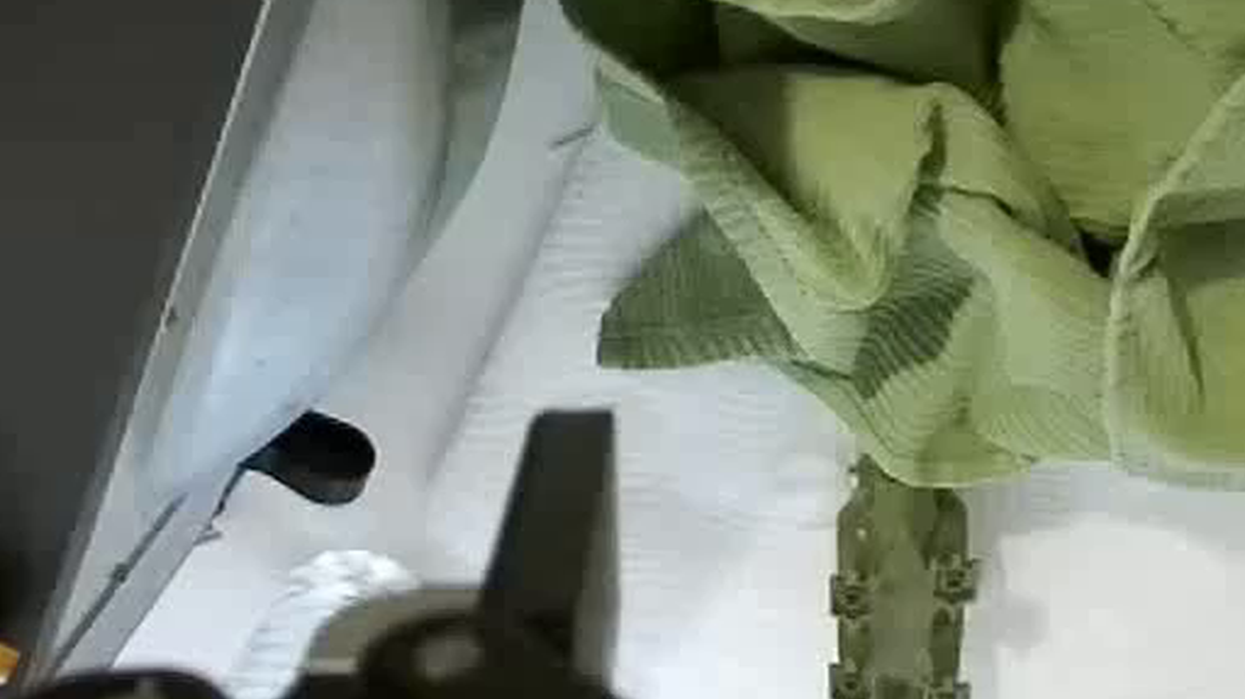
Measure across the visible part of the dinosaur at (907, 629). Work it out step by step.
Actual size ≈ 4.4 cm
Opposite edges: (837, 625), (963, 633)
Size in the image = √((963 - 837)² + (633 - 625)²) = 126 px
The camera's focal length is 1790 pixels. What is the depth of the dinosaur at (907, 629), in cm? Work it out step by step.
Distance = focal length · actual size / size in the image = 1790 · 4.4 / 126 = 62.5 cm
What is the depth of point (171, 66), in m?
0.335
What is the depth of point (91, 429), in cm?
39.0
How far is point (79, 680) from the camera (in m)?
0.108
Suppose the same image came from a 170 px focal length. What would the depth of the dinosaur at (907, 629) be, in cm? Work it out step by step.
Distance = focal length · actual size / size in the image = 170 · 4.4 / 126 = 5.9 cm
